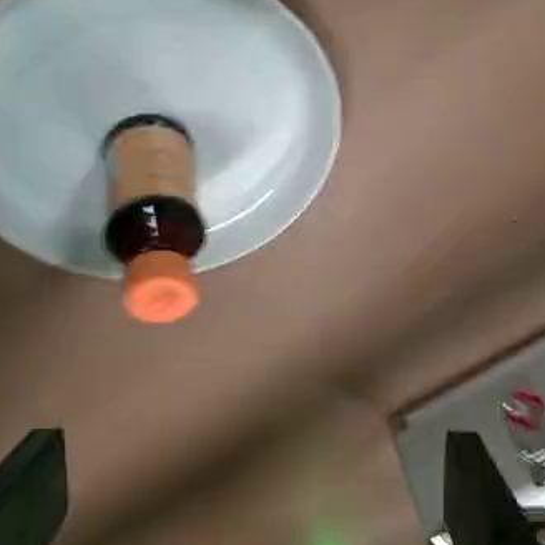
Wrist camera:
(1) what move, relative to the hand itself, reaches the iodophor located at (x=155, y=225)
Answer in millimeters. No need to be exact.
Solution: 51 mm to the left, 39 mm up, 116 mm forward
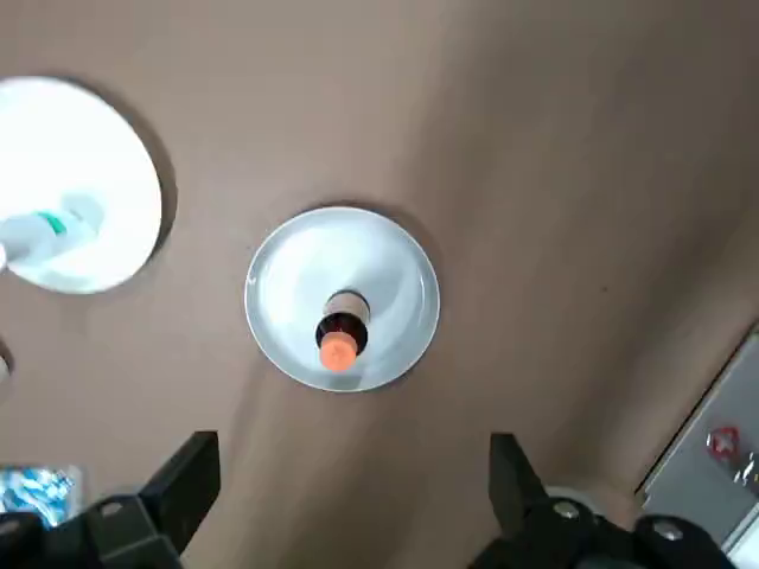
(2) what move, relative to the hand itself, reaches the white hydrogen peroxide located at (x=48, y=229)
Answer in millimeters. No need to be exact.
Solution: 270 mm to the left, 73 mm up, 226 mm forward
